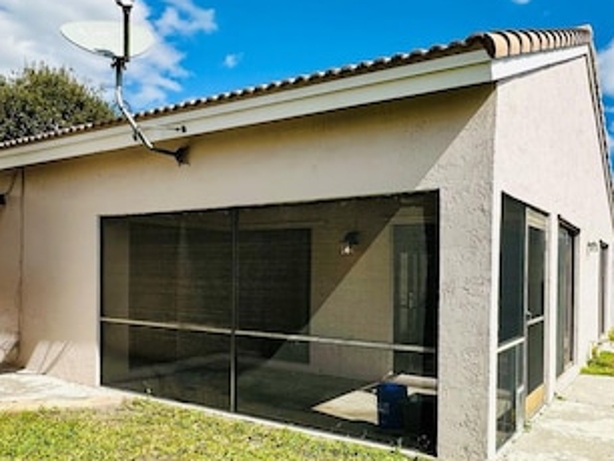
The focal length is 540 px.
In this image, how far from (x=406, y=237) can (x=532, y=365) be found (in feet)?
8.64

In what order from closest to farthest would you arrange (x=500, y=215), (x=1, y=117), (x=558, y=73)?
(x=500, y=215), (x=558, y=73), (x=1, y=117)

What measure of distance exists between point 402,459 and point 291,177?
11.5 feet

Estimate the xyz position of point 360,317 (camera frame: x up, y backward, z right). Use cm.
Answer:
(-115, -690, 72)

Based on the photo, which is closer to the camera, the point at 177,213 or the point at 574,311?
the point at 177,213

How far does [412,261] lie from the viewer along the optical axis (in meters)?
5.94

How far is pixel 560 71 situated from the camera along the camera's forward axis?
792 centimetres

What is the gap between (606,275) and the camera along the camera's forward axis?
46.1 feet

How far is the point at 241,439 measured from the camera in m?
6.15

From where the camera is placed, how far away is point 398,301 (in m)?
6.18

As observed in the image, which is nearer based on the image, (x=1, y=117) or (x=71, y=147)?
(x=71, y=147)

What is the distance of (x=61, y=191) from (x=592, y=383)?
32.2 feet

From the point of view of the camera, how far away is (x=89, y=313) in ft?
30.5

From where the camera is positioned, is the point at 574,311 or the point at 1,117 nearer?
the point at 574,311

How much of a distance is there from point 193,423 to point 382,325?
2.70 metres

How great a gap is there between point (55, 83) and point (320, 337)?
24.7 m

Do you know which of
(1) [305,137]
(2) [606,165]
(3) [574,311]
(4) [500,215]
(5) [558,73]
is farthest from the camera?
(2) [606,165]

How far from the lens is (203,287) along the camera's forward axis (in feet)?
26.3

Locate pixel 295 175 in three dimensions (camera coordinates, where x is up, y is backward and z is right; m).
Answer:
(0.64, -6.68, -0.09)

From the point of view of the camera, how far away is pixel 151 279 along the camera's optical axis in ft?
29.0

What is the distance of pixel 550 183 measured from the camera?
752 centimetres

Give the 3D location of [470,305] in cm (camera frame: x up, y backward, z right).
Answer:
(-75, -513, 163)

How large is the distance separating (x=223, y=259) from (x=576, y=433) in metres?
5.10
